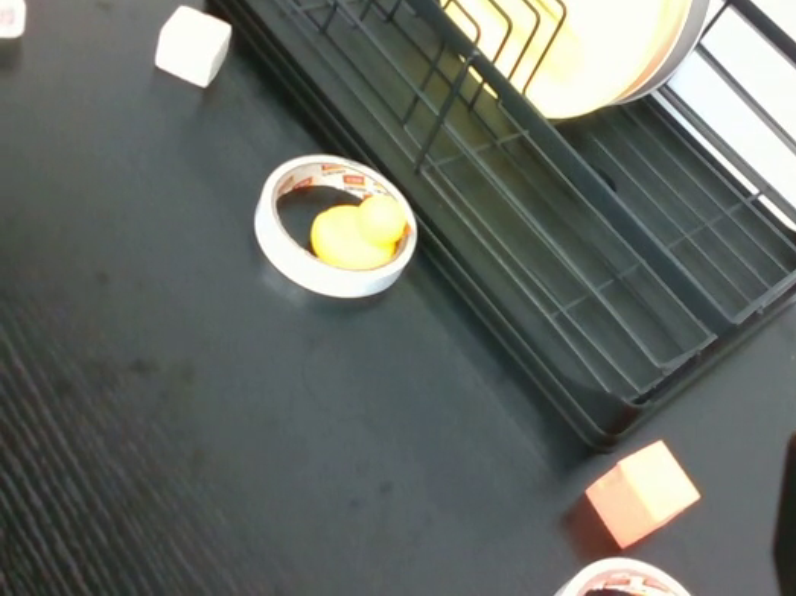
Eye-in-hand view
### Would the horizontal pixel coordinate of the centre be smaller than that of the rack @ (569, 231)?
Yes

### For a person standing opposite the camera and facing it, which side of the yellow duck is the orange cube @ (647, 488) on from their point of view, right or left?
Left

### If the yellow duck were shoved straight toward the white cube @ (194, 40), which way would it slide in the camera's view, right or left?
Left

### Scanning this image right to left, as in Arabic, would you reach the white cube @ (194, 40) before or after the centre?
After

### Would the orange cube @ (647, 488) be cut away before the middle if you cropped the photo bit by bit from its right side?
Yes

